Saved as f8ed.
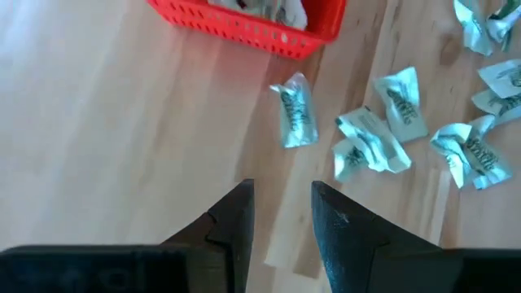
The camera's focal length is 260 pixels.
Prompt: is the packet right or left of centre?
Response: right

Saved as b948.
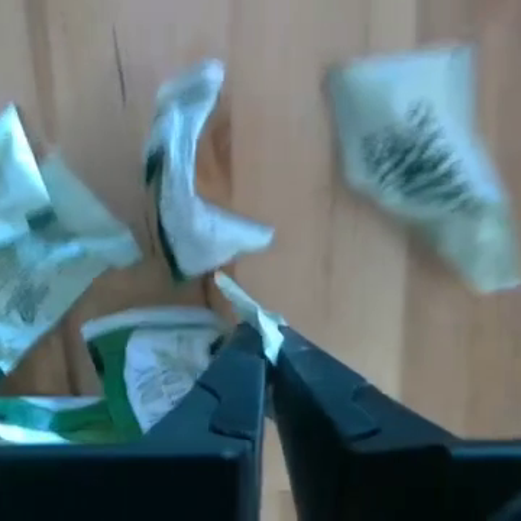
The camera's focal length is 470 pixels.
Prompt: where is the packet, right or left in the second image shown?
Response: right

